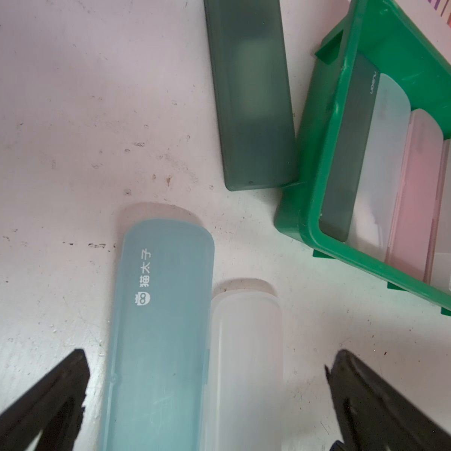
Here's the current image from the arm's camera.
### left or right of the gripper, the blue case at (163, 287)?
Left

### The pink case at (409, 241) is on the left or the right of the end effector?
Right

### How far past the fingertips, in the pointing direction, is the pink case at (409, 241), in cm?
19.9 cm

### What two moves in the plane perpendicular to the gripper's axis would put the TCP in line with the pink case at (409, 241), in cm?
Right 24.2 cm, down 7.0 cm

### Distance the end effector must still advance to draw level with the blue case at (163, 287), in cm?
8.6 cm

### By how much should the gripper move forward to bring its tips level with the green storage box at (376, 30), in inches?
10.2 in

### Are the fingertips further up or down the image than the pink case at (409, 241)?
Down

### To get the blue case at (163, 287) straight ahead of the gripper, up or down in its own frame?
Down

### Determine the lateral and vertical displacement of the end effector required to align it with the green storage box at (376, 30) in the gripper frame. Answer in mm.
Right 177 mm, up 136 mm

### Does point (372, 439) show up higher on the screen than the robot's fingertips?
No

